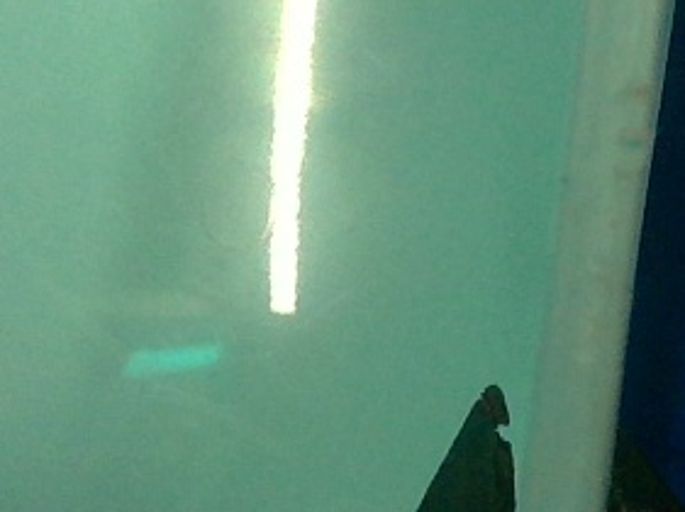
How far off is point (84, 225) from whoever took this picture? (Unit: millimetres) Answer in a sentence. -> Point (84, 225) appears at a camera distance of 174 mm.
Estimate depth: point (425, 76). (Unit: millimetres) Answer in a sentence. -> Seen from the camera, point (425, 76) lies at a depth of 156 mm.
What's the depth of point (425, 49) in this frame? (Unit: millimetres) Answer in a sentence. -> In camera coordinates, point (425, 49) has a depth of 155 mm.
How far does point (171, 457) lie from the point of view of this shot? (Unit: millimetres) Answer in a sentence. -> From where the picture was taken, point (171, 457) is about 166 mm away.
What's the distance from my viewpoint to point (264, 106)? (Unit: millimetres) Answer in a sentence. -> Point (264, 106) appears at a camera distance of 161 mm.
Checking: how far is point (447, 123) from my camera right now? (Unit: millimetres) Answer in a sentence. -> The distance between the camera and point (447, 123) comes out to 159 mm.
